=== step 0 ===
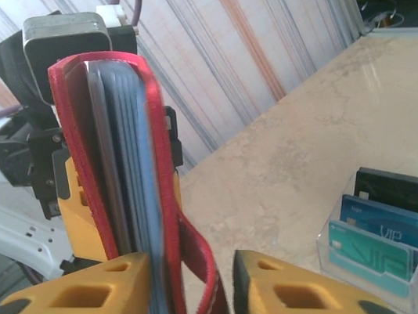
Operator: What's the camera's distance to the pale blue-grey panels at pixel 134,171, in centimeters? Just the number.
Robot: 7.6
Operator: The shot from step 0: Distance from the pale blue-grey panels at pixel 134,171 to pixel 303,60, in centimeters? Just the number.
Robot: 82.2
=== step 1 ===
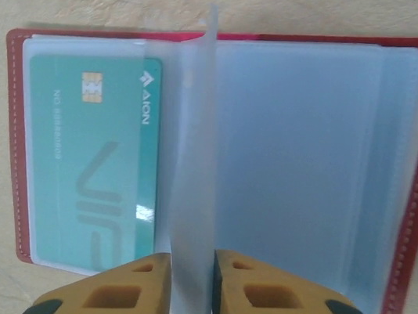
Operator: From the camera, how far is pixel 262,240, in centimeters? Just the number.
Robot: 11.2
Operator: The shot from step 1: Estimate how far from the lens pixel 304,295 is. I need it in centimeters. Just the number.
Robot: 6.7
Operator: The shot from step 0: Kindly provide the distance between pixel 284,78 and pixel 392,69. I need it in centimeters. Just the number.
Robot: 25.9
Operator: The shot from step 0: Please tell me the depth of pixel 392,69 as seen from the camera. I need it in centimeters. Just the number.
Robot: 61.3
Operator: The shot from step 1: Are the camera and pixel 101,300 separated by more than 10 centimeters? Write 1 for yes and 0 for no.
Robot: 0
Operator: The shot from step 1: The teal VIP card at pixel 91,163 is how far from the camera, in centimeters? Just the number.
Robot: 11.9
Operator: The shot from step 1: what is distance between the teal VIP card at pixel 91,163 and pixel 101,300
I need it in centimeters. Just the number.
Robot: 6.2
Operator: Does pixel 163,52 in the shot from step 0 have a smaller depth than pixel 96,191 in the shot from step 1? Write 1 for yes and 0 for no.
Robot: 0
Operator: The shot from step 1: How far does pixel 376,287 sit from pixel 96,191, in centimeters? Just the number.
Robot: 10.7
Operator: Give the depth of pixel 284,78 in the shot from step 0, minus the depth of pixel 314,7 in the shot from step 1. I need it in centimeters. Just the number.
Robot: 71.4
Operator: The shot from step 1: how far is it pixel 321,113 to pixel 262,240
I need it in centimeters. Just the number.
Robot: 4.8
